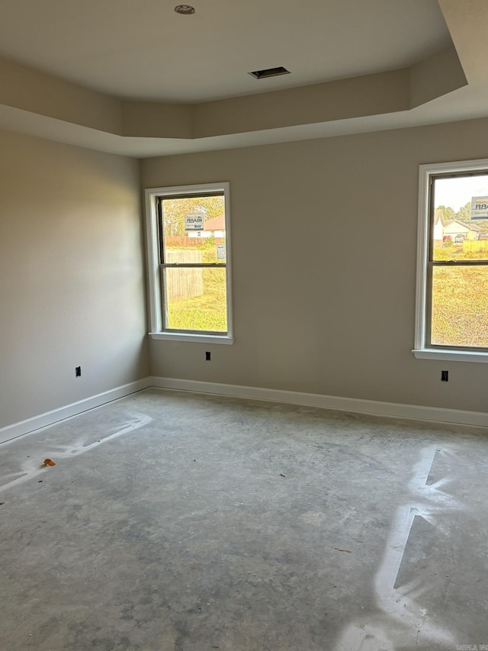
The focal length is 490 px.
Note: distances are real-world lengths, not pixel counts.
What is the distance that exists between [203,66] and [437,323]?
290 cm

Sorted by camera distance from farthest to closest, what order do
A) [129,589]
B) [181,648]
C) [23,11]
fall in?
[23,11], [129,589], [181,648]

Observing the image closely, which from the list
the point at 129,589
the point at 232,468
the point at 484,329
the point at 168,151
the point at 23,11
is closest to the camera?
the point at 129,589

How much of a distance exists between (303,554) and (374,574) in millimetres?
356

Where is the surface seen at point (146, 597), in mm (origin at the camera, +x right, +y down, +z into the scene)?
(-438, 1227, 2209)

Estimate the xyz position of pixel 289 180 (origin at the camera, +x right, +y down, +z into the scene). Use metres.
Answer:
(0.44, -1.42, 4.80)

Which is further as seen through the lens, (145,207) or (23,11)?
(145,207)

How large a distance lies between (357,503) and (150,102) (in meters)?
3.73

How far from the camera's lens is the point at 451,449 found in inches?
148

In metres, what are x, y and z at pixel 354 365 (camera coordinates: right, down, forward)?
(1.07, 0.38, 4.72)

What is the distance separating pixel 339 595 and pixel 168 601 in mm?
762

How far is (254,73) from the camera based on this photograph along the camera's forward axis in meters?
3.77

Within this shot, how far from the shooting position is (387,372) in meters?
4.59

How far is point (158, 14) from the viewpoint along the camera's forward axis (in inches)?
110

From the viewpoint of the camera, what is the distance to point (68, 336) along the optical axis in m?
4.71

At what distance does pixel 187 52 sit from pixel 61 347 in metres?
2.79

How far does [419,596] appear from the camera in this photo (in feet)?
7.13

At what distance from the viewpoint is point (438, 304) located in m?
4.40

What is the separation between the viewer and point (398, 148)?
14.2 feet

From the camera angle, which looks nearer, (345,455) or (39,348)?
(345,455)

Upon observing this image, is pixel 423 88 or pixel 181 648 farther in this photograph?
pixel 423 88

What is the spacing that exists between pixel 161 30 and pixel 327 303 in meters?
2.73

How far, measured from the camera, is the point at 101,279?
5.10 metres
